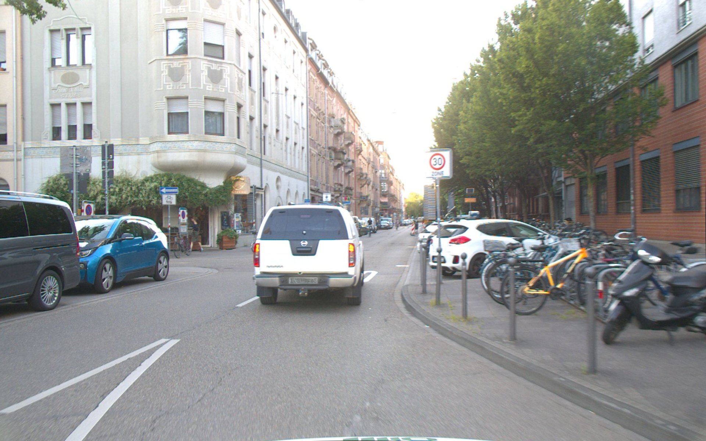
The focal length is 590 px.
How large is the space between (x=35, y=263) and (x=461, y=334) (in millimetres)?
6798

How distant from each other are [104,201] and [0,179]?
690cm

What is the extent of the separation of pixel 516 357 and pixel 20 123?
31.4 m

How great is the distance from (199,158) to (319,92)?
3228 cm

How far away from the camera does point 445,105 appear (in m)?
47.9

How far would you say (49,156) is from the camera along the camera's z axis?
30.5 m

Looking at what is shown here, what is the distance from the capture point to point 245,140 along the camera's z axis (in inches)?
1254

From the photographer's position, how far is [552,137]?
76.3 ft

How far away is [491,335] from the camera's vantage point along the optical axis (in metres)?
7.41

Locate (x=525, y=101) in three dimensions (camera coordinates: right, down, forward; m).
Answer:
(6.92, -4.57, 24.66)

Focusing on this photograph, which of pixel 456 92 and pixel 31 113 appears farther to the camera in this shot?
pixel 456 92

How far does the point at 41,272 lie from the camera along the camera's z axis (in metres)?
9.59

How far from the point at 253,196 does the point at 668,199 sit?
22854mm

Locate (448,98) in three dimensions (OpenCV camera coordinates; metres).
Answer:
(7.10, -8.91, 46.87)

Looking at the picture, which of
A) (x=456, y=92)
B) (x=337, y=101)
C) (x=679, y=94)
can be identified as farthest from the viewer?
(x=337, y=101)

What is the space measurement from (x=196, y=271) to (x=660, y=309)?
45.3 feet

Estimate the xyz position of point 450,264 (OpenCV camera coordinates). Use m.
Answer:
(2.33, 1.16, 15.16)

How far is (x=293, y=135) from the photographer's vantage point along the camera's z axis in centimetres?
4722

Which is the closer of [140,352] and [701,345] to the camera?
[701,345]

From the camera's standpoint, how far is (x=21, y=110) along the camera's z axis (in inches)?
1206

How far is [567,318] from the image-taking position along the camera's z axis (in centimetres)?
813

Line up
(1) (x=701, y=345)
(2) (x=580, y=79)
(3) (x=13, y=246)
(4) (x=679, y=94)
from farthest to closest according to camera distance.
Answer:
(4) (x=679, y=94)
(2) (x=580, y=79)
(3) (x=13, y=246)
(1) (x=701, y=345)
